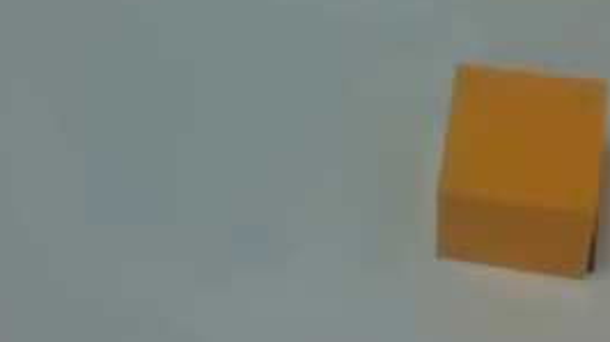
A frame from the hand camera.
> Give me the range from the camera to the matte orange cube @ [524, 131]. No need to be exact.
35 cm.
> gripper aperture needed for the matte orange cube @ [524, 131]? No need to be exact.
4 cm.
